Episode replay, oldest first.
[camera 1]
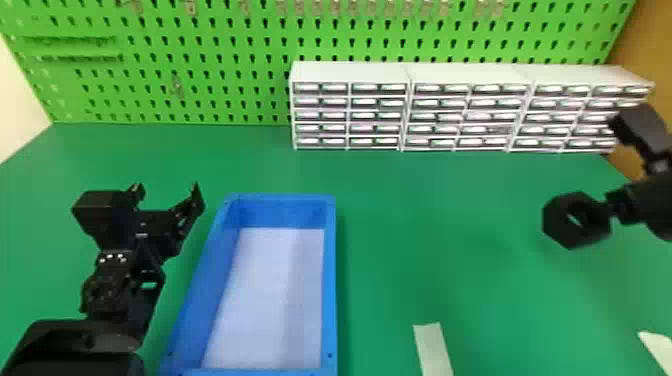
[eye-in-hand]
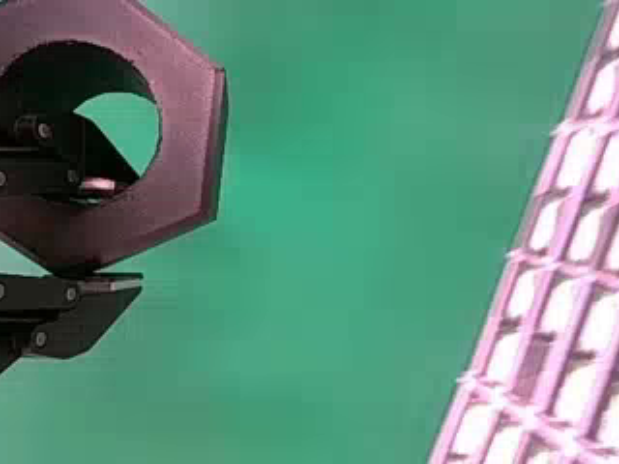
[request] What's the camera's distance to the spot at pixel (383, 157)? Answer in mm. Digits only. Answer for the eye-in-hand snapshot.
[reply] 438
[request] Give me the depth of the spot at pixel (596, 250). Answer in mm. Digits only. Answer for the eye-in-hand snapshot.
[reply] 433
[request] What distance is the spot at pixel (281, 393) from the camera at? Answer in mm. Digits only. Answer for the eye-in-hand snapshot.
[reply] 445
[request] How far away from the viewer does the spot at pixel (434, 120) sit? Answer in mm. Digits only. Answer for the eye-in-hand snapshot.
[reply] 448
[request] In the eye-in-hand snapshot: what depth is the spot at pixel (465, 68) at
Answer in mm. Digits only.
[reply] 448
